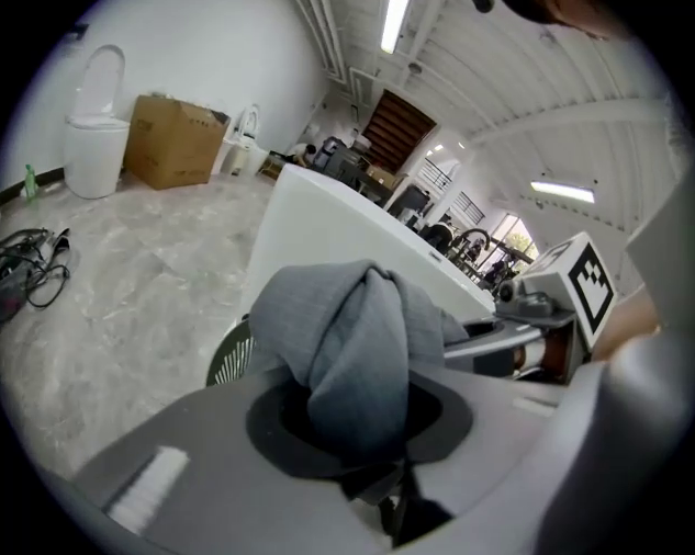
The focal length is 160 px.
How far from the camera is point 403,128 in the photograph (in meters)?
2.85

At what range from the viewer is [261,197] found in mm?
1576

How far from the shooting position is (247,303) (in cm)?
41.0

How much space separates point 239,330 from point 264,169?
3141mm

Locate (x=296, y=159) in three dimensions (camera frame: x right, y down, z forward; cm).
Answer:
(-111.9, -259.7, 310.7)

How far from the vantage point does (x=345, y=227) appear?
11.00 inches

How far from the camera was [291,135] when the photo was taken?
2976 millimetres

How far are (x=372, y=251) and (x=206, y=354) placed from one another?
1.871 ft

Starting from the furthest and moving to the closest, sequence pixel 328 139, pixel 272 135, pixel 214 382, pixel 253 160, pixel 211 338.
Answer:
pixel 328 139 > pixel 272 135 > pixel 253 160 > pixel 211 338 > pixel 214 382

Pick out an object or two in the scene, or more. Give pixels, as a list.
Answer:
- cloth [351,349]

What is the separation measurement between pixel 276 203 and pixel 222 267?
24.05 inches

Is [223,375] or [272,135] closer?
[223,375]

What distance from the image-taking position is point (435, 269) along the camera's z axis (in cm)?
29.5

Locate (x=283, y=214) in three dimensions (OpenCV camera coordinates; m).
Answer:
(-0.117, -0.116, 0.283)

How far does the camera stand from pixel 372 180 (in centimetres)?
242.3

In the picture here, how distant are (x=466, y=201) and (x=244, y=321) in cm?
1062.0

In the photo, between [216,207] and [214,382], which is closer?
[214,382]

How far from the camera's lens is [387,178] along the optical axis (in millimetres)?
2771
